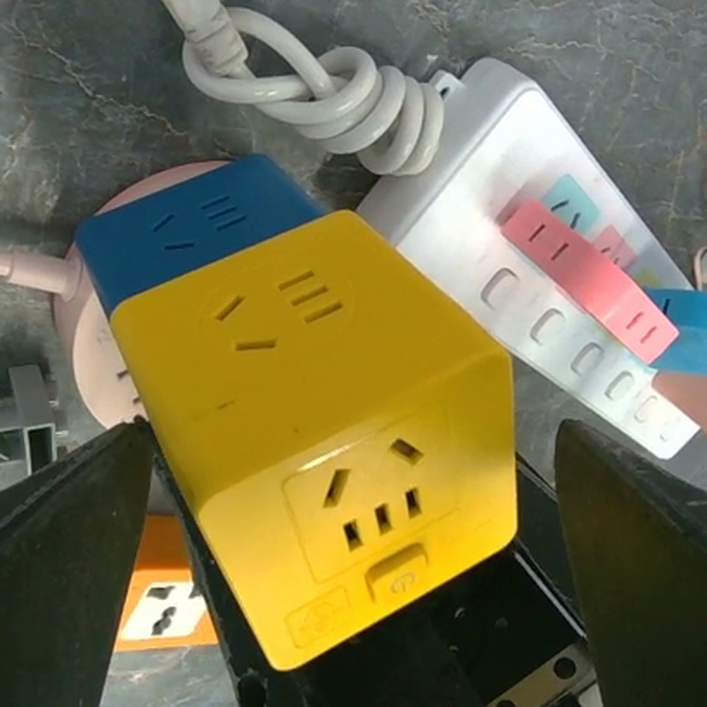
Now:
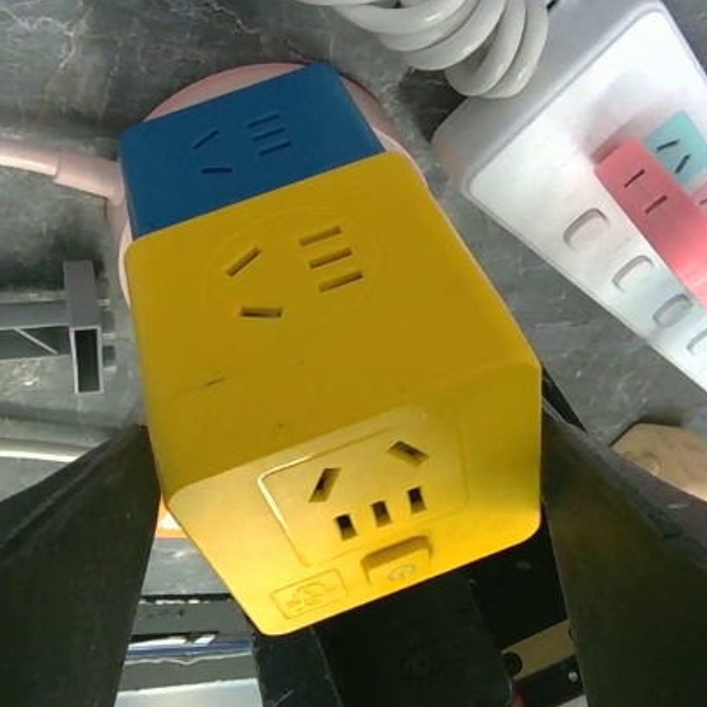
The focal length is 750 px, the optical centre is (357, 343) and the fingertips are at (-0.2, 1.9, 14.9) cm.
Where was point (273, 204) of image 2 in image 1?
[247, 261]
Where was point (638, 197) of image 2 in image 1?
[543, 248]
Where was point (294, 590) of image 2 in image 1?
[306, 612]
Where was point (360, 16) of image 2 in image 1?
[280, 110]
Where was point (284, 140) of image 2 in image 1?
[238, 216]
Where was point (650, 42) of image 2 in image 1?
[531, 116]
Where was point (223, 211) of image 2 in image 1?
[200, 271]
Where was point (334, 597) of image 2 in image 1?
[341, 619]
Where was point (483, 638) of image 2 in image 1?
[469, 695]
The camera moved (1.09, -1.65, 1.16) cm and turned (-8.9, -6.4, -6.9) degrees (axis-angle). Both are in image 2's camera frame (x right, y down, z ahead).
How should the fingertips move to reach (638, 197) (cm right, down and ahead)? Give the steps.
In image 1: (543, 248)
Lens distortion: small
With the camera's turn undone = (543, 248) rotated by (8.9, 6.4, 6.9) degrees = (660, 151)
Shift in y = 151 - 197 = -46 px
Pixels from centre = 151 - 343 = -192 px
Depth = (focal length · move down - pixels from centre · move ahead) / shift = (750 · (-1.65) - (-192) · 1.16) / (-46) = (-1237.5 - (-222.72)) / (-46) = -1014.78 / (-46) = 22.1 cm
Right of the camera = (x - centre x) · depth / focal length = (638 - 357) · 22.1 / 750 = 8.3 cm
Down from the camera = (y - centre y) · depth / focal length = (197 - 343) · 22.1 / 750 = -4.3 cm
Offset = (right, down, depth) - fingertips = (8.3, -4.3, 22.1) - (-0.2, 1.9, 14.9) = (8.5, -6.2, 7.2) cm
Between the fingers? no
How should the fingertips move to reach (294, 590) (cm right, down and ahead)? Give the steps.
In image 1: (306, 612)
Lens distortion: small
With the camera's turn undone = (306, 612) rotated by (8.9, 6.4, 6.9) degrees = (366, 483)
Shift in y = 483 - 590 = -107 px
Pixels from centre = 483 - 343 = 140 px
Depth = (focal length · move down - pixels from centre · move ahead) / shift = (750 · (-1.65) - 140 · 1.16) / (-107) = (-1237.5 - 162.4) / (-107) = -1399.9 / (-107) = 13.1 cm
Right of the camera = (x - centre x) · depth / focal length = (294 - 357) · 13.1 / 750 = -1.1 cm
Down from the camera = (y - centre y) · depth / focal length = (590 - 343) · 13.1 / 750 = 4.3 cm
Offset = (right, down, depth) - fingertips = (-1.1, 4.3, 13.1) - (-0.2, 1.9, 14.9) = (-0.9, 2.4, -1.8) cm
Between the fingers? maybe
